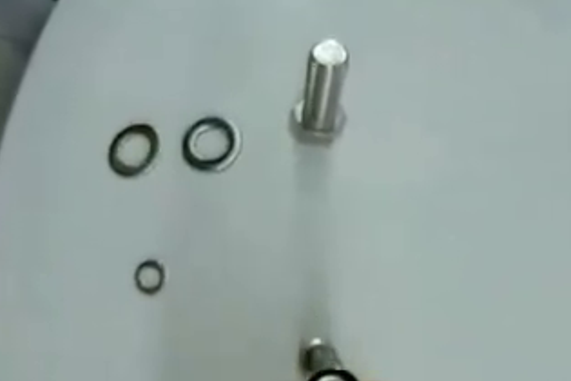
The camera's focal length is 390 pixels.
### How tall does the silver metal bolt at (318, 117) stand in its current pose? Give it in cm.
6.5 cm.

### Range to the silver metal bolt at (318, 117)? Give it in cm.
20.4 cm.

